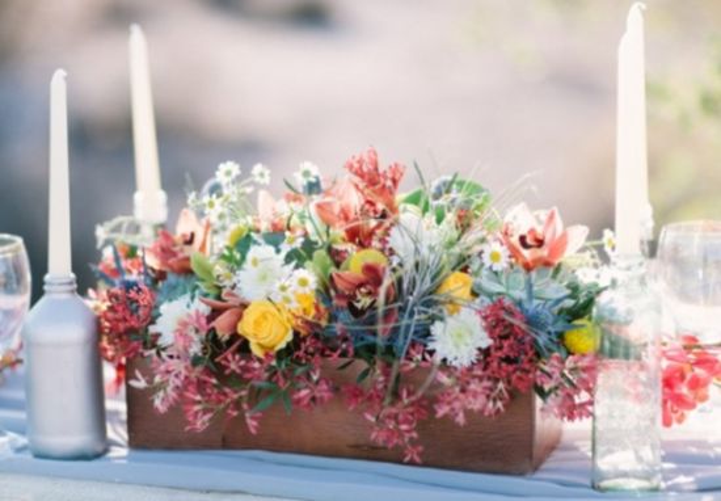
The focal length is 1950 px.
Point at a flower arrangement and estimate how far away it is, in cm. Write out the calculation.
Position in the image: (354, 303)
Opposite edges: (95, 295), (590, 307)
Apparent size = √((590 - 95)² + (307 - 295)²) = 495 px
Real size ≈ 48.7 cm
Distance from the camera = focal length × real size / apparent size = 1950 × 48.7 / 495 = 191.8 cm
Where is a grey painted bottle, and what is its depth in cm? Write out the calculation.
Position in the image: (63, 375)
Opposite edges: (57, 276), (68, 458)
Apparent size = √((68 - 57)² + (458 - 276)²) = 182 px
Real size ≈ 18.3 cm
Distance from the camera = focal length × real size / apparent size = 1950 × 18.3 / 182 = 196.1 cm
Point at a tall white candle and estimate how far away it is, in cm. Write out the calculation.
Position in the image: (58, 180)
Opposite edges: (58, 70), (58, 274)
Apparent size = 274 - 70 = 204 px
Real size ≈ 20.6 cm
Distance from the camera = focal length × real size / apparent size = 1950 × 20.6 / 204 = 196.9 cm
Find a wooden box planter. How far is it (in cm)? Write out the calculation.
Position in the image: (351, 434)
Opposite edges: (127, 422), (556, 442)
Apparent size = √((556 - 127)² + (442 - 422)²) = 429 px
Real size ≈ 42.7 cm
Distance from the camera = focal length × real size / apparent size = 1950 × 42.7 / 429 = 194.1 cm
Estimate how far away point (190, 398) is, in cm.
193.3
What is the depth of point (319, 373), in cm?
189.7
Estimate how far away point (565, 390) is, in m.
1.837
